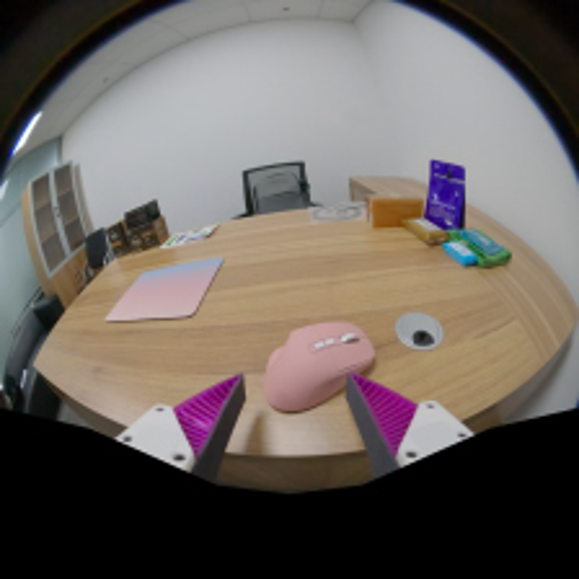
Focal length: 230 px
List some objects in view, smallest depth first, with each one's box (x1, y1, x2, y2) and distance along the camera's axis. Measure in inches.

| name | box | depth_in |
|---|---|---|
| pink computer mouse | [264, 323, 375, 411] | 7.7 |
| blue small packet | [442, 240, 478, 266] | 14.3 |
| pink mouse pad | [106, 258, 222, 321] | 16.3 |
| yellow brown packet | [403, 217, 450, 246] | 17.2 |
| purple pouch bag | [424, 160, 465, 230] | 17.2 |
| orange box | [367, 196, 424, 227] | 20.1 |
| black mesh office chair | [238, 163, 315, 217] | 50.3 |

